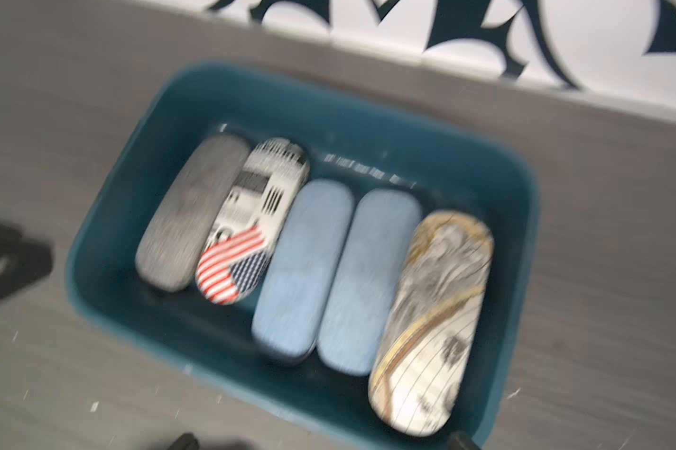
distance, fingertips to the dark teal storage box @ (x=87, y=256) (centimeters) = 27
